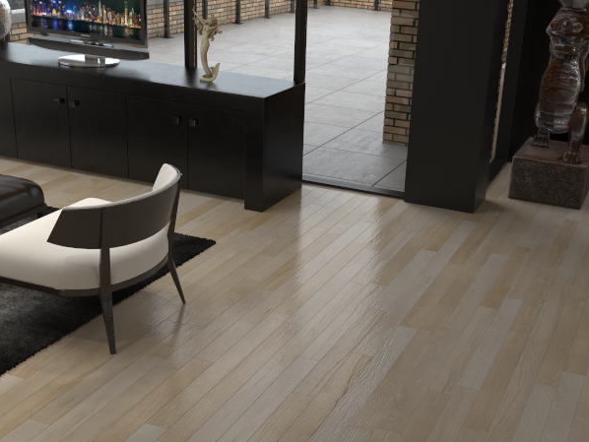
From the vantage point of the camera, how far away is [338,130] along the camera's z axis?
6085 millimetres

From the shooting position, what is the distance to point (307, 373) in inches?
145

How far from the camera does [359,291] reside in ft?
14.8

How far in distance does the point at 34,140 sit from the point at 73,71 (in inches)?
27.6

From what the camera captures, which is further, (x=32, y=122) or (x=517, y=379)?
(x=32, y=122)

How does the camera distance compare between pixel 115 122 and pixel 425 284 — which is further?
pixel 115 122

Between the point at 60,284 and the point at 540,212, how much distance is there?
3394mm

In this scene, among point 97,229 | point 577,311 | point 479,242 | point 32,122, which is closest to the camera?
point 97,229

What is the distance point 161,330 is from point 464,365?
1390 mm

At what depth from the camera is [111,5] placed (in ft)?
19.6

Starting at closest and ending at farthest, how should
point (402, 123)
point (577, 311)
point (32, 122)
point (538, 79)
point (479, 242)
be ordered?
point (577, 311) < point (479, 242) < point (402, 123) < point (32, 122) < point (538, 79)

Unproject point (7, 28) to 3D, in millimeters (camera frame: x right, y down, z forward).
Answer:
(-2041, -1376, 6498)

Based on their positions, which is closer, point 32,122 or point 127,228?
point 127,228

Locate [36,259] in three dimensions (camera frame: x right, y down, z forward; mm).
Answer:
(-1068, 163, 3736)

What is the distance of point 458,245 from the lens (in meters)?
5.17

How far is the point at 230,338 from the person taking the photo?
3.98m

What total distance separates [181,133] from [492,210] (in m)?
2.14

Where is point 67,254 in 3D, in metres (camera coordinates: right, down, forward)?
(-0.95, 0.14, 3.74)

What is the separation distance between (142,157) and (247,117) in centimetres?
93

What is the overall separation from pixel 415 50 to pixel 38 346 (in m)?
3.12

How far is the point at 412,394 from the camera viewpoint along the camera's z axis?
11.6 feet

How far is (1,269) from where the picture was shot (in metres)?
3.79

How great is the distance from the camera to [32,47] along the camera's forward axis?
666 cm
